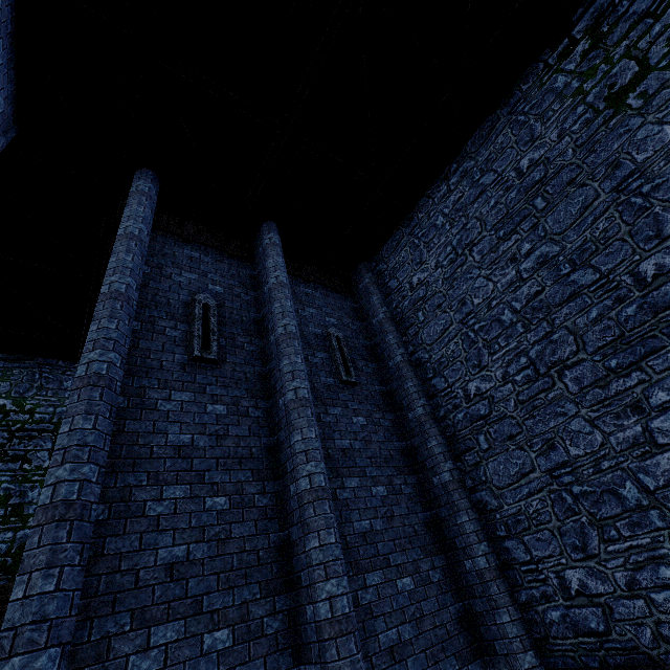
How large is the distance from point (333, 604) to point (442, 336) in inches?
228

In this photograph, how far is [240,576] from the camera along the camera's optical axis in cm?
445

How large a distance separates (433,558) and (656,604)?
3.12m

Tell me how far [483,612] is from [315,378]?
203 inches

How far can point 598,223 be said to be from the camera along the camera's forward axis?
19.3 ft

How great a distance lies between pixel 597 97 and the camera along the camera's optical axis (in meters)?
6.31

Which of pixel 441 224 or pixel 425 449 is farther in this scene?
pixel 441 224

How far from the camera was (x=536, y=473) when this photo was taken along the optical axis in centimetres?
586

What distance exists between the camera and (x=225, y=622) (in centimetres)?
407

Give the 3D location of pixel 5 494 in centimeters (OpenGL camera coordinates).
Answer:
(-871, -422, -886)

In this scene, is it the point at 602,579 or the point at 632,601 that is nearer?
the point at 632,601

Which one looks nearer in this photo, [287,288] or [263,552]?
[263,552]

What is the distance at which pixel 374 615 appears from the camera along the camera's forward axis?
5090 millimetres

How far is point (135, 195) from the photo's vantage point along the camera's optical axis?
267 inches

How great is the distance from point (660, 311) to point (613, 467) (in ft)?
7.96

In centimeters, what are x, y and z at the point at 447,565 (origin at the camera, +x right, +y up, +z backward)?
(215, -440, -639)

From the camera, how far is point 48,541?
3080 millimetres

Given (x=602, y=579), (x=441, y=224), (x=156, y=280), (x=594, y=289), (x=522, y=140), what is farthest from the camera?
(x=441, y=224)

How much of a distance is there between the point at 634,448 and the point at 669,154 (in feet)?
15.1

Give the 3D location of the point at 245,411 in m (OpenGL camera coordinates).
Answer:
(-1.61, -1.38, -6.02)

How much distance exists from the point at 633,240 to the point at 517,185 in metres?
2.68

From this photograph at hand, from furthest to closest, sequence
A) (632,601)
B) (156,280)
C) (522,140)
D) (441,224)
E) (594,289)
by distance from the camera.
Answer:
(441,224)
(522,140)
(156,280)
(594,289)
(632,601)

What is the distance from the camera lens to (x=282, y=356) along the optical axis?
6.43 m
